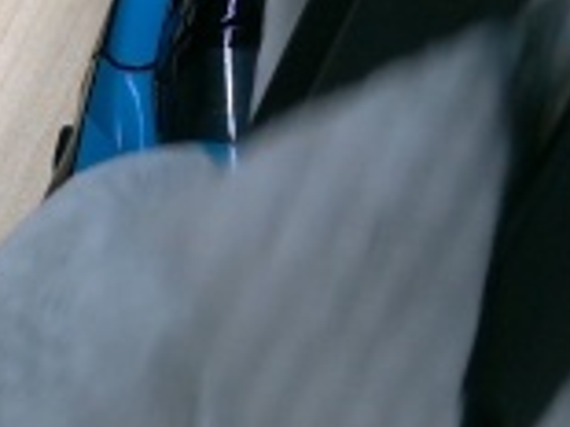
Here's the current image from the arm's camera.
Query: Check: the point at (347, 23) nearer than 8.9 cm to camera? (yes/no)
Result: yes
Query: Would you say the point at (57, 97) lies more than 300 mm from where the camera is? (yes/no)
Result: no
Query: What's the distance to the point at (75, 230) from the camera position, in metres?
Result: Its depth is about 0.067 m.
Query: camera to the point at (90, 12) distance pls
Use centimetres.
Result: Approximately 13.9 cm.
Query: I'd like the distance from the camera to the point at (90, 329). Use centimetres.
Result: Close to 5.9 cm.
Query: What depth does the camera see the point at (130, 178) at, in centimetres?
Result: 6.8 cm or so.
